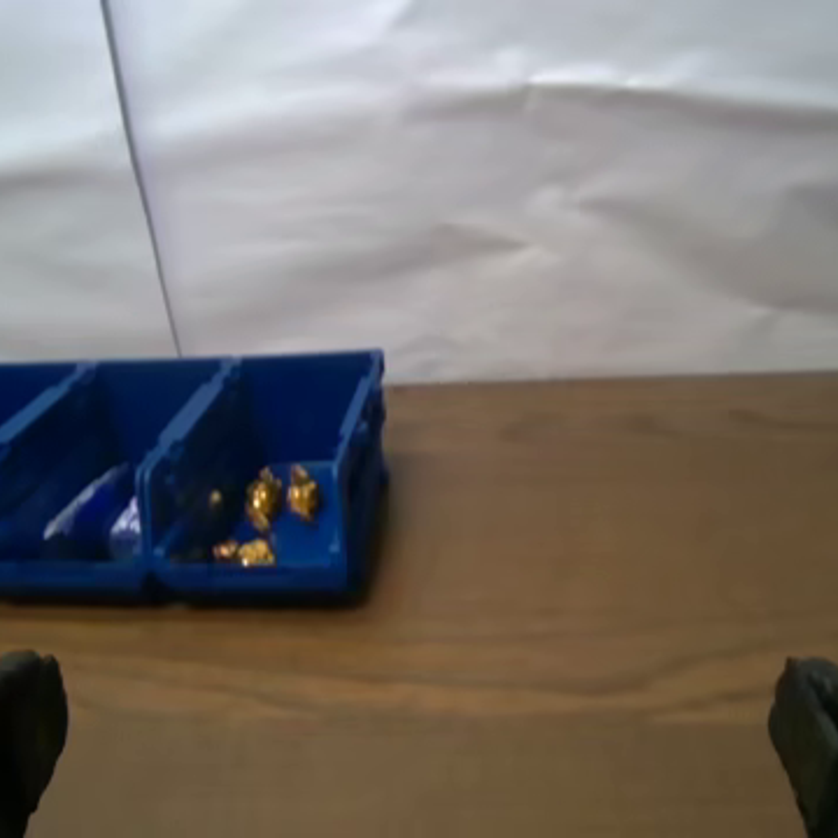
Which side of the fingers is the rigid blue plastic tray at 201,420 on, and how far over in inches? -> Left: 5.1in
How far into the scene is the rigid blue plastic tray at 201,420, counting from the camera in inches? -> About 16.4in
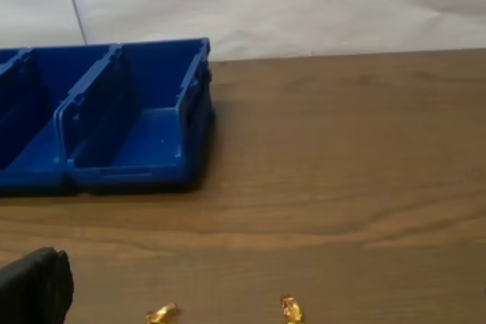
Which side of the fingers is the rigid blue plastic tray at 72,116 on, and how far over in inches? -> Left: 7.0in
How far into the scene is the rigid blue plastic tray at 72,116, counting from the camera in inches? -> About 14.3in
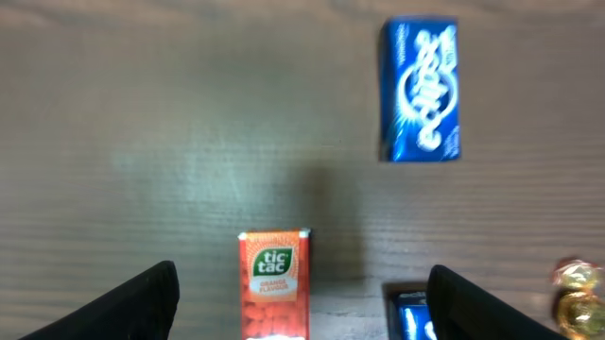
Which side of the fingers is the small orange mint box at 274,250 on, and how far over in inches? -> Left: 0.6in
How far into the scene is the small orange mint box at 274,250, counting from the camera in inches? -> About 6.6in
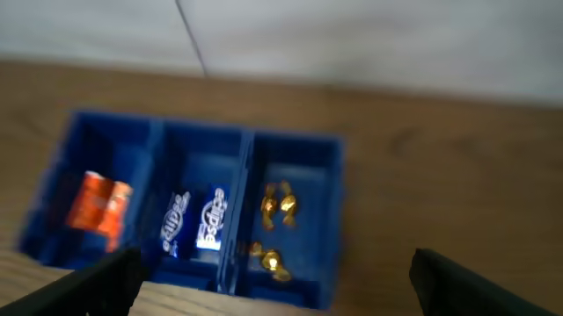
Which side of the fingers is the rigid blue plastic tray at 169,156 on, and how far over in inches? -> Left: 5.0in
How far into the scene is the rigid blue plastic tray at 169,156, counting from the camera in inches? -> About 12.6in
